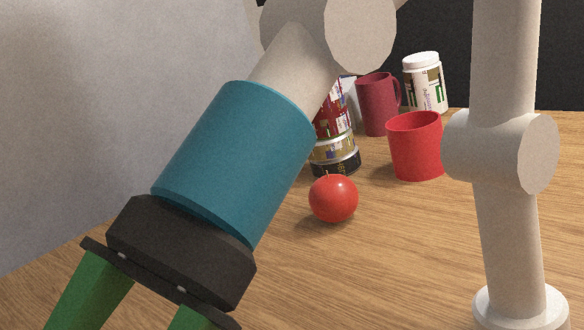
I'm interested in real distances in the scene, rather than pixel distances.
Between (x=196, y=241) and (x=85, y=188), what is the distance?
3.229ft

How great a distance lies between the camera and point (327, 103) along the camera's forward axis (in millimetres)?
800

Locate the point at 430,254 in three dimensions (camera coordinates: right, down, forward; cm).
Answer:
(15.8, 10.2, 59.5)

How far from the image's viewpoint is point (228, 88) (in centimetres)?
27.2

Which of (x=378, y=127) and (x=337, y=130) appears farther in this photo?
(x=378, y=127)

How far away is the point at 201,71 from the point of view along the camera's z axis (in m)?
1.294

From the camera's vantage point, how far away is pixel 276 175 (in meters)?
0.259

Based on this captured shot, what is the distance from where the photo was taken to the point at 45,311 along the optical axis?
70.2 cm

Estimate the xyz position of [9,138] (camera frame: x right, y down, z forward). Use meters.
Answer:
(-0.557, -0.053, 1.023)

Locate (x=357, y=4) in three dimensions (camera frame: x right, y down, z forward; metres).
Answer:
(0.036, -0.090, 0.290)

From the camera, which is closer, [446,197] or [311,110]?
[311,110]

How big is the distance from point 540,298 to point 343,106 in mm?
463

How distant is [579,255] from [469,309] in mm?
133

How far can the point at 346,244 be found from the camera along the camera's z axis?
0.661 meters

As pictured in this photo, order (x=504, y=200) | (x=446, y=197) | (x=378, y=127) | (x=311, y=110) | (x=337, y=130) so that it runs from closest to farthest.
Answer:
(x=311, y=110) < (x=504, y=200) < (x=446, y=197) < (x=337, y=130) < (x=378, y=127)

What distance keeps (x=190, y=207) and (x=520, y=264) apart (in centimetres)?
28.1

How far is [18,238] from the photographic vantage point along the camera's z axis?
1.055 metres

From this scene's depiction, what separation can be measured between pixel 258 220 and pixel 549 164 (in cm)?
23.8

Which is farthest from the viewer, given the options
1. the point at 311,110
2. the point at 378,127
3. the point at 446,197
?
the point at 378,127

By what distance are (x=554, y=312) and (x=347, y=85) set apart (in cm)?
69.7

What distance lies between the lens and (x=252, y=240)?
0.254 m

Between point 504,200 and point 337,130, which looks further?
point 337,130

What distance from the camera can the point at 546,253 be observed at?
54.4cm
